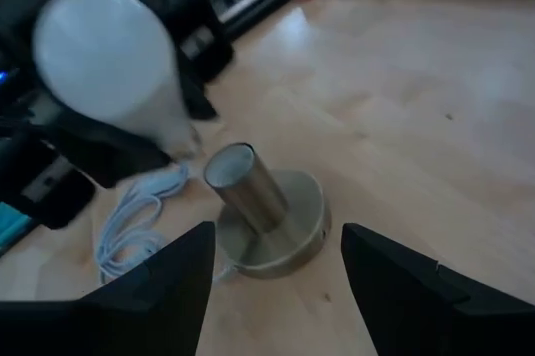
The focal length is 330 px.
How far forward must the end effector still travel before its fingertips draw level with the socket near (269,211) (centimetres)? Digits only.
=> 11.7
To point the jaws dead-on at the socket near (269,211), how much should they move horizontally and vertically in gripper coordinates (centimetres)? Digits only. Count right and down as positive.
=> 0.6, 5.0
